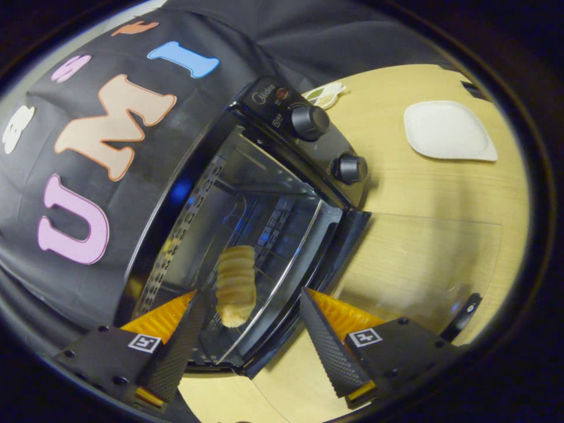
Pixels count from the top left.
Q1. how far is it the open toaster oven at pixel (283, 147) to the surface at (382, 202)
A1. 5.9 inches

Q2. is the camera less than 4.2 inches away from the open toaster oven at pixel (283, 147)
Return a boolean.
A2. false

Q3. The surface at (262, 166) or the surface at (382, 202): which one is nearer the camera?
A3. the surface at (262, 166)

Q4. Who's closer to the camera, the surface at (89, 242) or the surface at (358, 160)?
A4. the surface at (358, 160)

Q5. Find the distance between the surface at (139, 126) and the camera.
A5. 17.2 inches

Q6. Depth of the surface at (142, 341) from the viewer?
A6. 1.9 inches

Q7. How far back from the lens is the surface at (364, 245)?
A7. 7.9 inches

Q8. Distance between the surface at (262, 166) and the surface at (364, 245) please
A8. 5.8 inches

